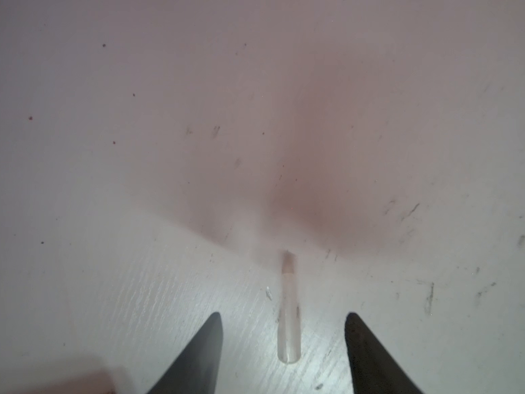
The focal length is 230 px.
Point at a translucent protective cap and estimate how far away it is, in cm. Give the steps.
Location: (286, 315)
Edge pixels: (289, 252), (289, 363)
Span in pixels = 363 - 252 = 111 px
True span ≈ 6.1 cm
Depth = focal length * true span / span in pixels = 230 * 6.1 / 111 = 12.6 cm
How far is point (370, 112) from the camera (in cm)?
11.1
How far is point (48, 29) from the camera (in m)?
0.110
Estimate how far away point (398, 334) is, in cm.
12.4
